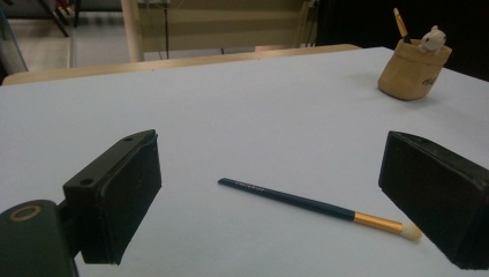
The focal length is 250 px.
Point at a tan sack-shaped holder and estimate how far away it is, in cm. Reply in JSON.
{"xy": [413, 67], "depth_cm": 36.4}
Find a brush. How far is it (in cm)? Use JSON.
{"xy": [406, 230], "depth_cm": 18.2}
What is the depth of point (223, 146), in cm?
25.2
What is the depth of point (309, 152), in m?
0.257
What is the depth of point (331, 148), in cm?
26.7
